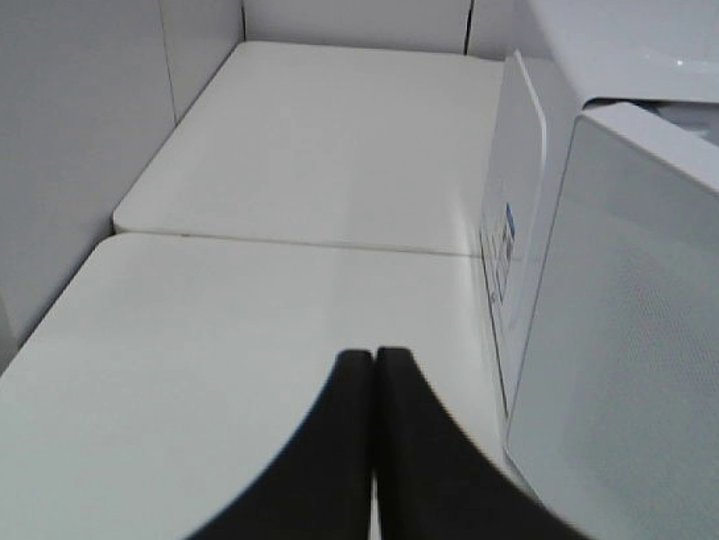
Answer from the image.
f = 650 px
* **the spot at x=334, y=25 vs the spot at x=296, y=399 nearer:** The spot at x=296, y=399.
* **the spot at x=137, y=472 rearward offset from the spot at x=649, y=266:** 5.9in.
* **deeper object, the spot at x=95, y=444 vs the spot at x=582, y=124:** The spot at x=95, y=444.
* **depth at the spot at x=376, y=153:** 29.6in.
